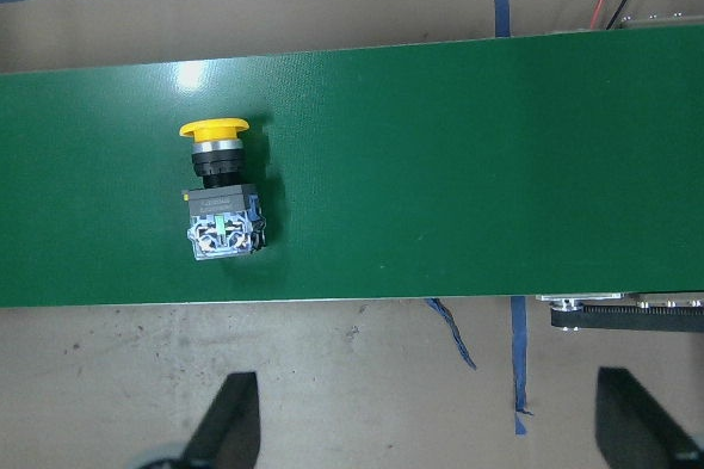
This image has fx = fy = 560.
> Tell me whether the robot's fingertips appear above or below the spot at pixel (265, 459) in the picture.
above
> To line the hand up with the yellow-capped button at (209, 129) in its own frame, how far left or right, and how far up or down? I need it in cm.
11.3 to the left, 7.0 up
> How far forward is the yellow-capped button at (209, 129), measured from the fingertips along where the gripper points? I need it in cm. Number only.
16.9
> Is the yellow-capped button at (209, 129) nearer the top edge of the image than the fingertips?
yes
